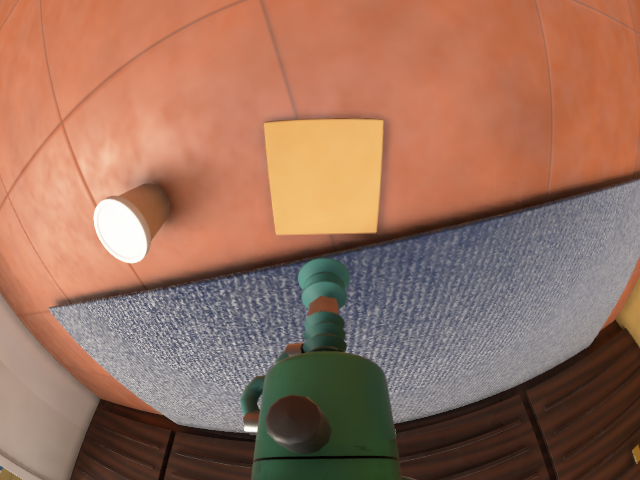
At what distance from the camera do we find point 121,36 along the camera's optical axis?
0.157m

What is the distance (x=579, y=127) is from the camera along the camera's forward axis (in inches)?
7.73

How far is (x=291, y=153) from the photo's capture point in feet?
0.759

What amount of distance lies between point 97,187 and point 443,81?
0.423 meters

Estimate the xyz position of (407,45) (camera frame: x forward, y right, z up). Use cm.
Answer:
(18.1, 8.0, 17.7)

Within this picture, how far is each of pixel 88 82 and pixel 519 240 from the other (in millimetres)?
560

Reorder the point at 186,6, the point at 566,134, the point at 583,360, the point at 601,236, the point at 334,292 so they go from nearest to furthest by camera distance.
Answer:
the point at 334,292
the point at 186,6
the point at 566,134
the point at 601,236
the point at 583,360

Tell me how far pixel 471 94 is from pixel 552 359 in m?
0.734

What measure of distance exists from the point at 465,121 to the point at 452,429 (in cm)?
69.3

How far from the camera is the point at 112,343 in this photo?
15.47 inches

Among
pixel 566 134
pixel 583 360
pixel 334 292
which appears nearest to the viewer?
pixel 334 292

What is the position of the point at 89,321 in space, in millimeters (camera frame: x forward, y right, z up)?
(361, -468, -165)

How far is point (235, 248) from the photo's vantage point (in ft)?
0.973

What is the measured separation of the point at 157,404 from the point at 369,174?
0.842 meters

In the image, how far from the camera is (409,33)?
17.4cm

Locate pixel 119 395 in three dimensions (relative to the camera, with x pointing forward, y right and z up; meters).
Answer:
(0.664, -0.780, -0.605)

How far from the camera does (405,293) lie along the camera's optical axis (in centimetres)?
29.6

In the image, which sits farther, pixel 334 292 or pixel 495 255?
pixel 495 255

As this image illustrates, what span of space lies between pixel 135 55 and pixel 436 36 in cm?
30.1

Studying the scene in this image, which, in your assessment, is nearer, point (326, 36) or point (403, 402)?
point (326, 36)

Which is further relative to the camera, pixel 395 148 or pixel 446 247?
pixel 446 247

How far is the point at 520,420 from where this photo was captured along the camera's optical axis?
41.5cm

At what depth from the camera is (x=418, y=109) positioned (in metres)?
0.213
